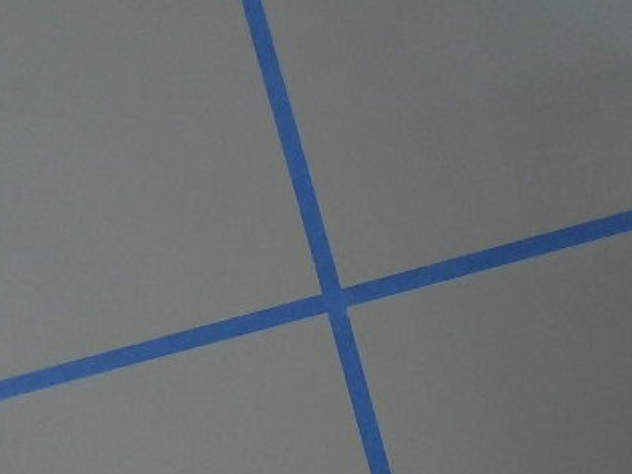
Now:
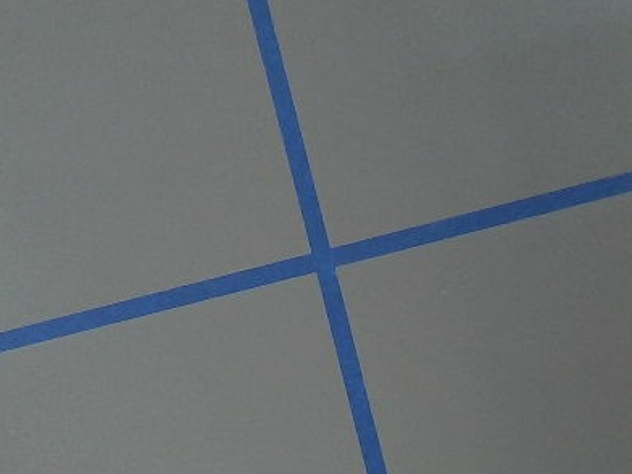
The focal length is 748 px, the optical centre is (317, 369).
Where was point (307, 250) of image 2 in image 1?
[318, 291]
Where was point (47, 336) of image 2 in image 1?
[61, 380]
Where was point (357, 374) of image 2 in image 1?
[369, 414]
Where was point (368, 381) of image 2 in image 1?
[381, 421]
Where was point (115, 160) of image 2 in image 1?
[126, 204]
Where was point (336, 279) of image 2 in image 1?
[347, 319]
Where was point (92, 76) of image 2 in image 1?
[102, 121]
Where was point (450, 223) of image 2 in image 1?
[461, 261]
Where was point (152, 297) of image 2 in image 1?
[164, 340]
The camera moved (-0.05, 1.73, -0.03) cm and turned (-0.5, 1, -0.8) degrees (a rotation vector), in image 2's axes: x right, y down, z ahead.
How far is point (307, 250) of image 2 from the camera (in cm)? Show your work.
Match in image 1: (318, 291)
Lens distortion: small
Without the rotation = (318, 291) rotated by (0.5, -1, 0.8) degrees = (306, 284)
Parallax in y = 284 - 250 = 34 px
Pixels from centre = 284 - 369 = -85 px
Depth = (focal length * move down - pixels from centre * move ahead) / parallax = (748 * 1.73 - (-85) * (-0.03)) / 34 = (1294.04 - 2.55) / 34 = 1291.49 / 34 = 38.0 cm
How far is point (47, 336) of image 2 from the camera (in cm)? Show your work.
Match in image 1: (61, 380)
Lens distortion: small
Without the rotation = (61, 380) rotated by (0.5, -1, 0.8) degrees = (46, 370)
Parallax in y = 370 - 336 = 34 px
Pixels from centre = 370 - 369 = 1 px
Depth = (focal length * move down - pixels from centre * move ahead) / parallax = (748 * 1.73 - 1 * (-0.03)) / 34 = (1294.04 - (-0.03)) / 34 = 1294.07 / 34 = 38.1 cm
